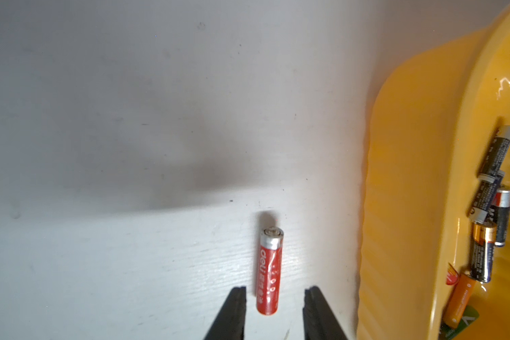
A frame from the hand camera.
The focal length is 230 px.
i need the depth for the red battery
Tell me briefly. Answer: 12.9cm or so.
Could you tell me how far to the left or right the red battery is from the fingers? Answer in a sentence. Answer: That's 0.4cm to the left.
